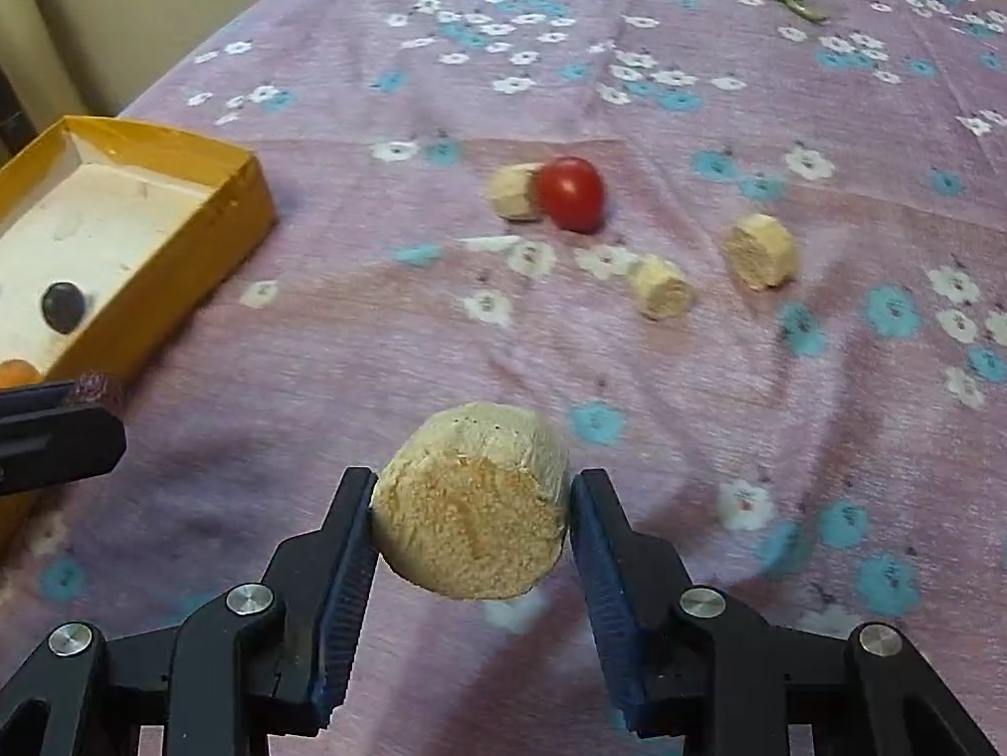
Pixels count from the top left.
* **the red tomato seen at 570,189 est. width (metres):** 0.028
* **Distance (the red tomato seen at 570,189, the purple flowered cloth seen at 946,436) (metres):** 0.177
